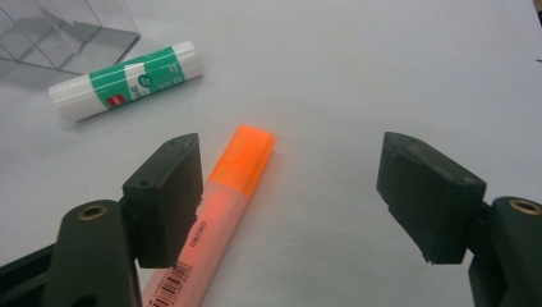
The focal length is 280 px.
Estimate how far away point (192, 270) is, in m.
0.124
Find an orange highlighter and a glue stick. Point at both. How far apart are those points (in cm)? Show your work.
Orange highlighter: at (178, 284), depth ≈ 12.1 cm
Glue stick: at (100, 91), depth ≈ 17.8 cm
Difference across the image ≈ 12.0 cm
Depth difference = 17.8 - 12.1 = 5.7 cm
Straight-line distance = sqrt(difference across the image^2 + depth difference^2) = sqrt(12.0^2 + 5.7^2) = 13.3 cm
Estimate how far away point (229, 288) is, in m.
0.133
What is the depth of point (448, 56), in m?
0.209
